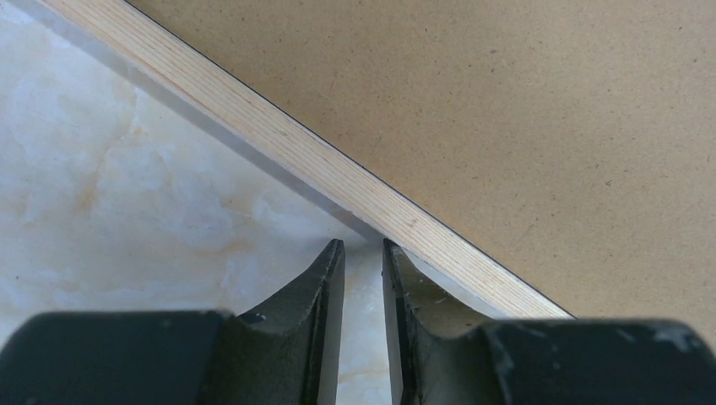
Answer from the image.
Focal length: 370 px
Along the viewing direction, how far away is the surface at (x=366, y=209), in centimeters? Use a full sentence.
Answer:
The image puts the surface at (x=366, y=209) at a depth of 13.7 centimetres.
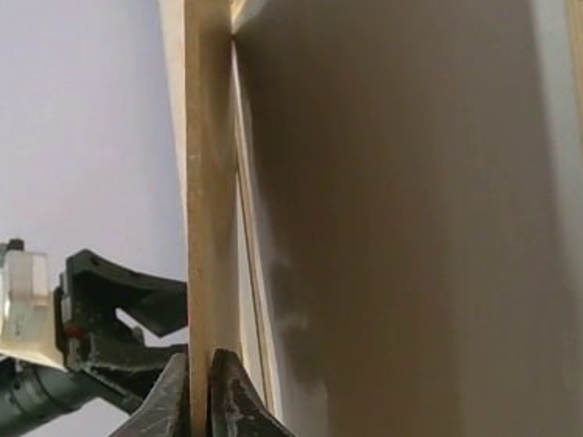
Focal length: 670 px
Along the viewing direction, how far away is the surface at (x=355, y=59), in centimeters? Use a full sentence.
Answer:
The image puts the surface at (x=355, y=59) at a depth of 27.3 centimetres.
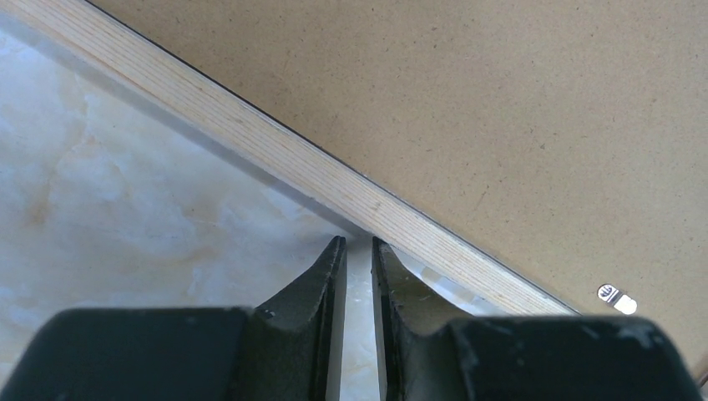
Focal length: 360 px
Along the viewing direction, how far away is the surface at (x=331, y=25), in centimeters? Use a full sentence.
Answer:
The image puts the surface at (x=331, y=25) at a depth of 12.4 centimetres.
